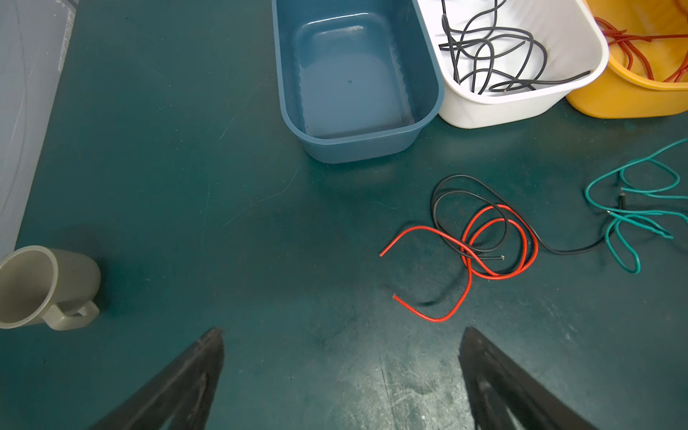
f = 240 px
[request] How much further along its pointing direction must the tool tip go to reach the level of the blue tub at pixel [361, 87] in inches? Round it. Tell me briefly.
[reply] Still 11 inches.
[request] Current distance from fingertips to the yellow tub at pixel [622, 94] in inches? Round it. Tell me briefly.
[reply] My estimate: 14 inches.
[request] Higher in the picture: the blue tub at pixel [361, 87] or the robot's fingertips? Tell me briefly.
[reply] The blue tub at pixel [361, 87] is higher in the picture.
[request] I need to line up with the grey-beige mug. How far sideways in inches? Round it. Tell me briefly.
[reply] Close to 10 inches to the left.
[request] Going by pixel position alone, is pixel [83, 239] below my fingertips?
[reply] No.
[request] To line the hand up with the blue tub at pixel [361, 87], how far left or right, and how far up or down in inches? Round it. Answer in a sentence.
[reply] Move the gripper 1 inch to the right and 3 inches up.
